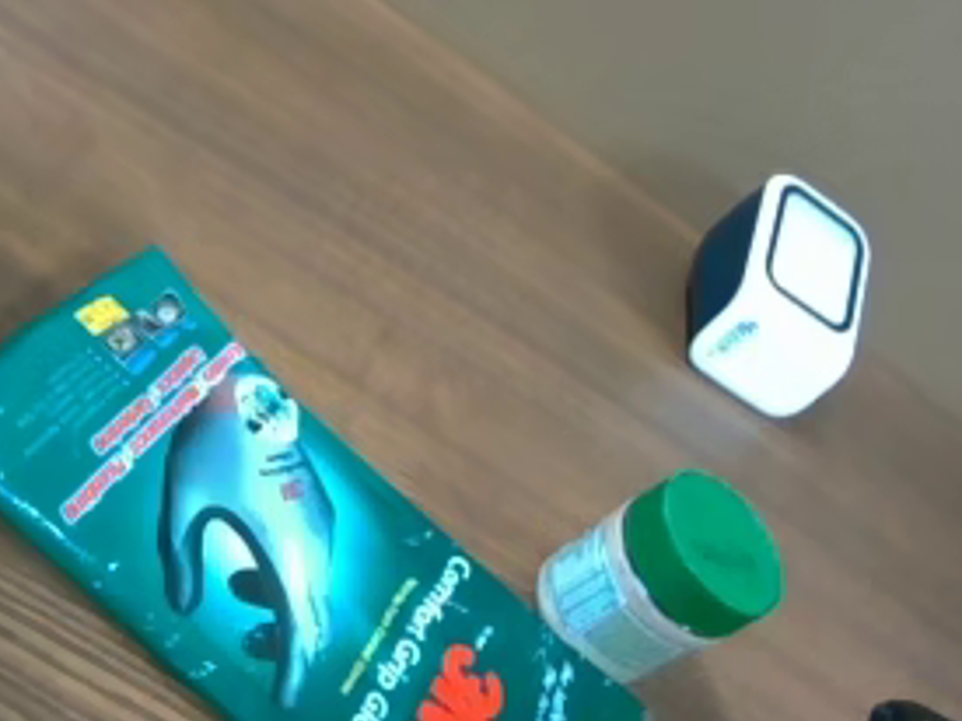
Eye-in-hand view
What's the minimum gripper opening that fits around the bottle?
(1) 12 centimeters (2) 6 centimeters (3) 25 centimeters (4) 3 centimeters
(2)
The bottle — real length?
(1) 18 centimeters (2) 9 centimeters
(2)
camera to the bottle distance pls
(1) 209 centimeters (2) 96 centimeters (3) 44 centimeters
(3)
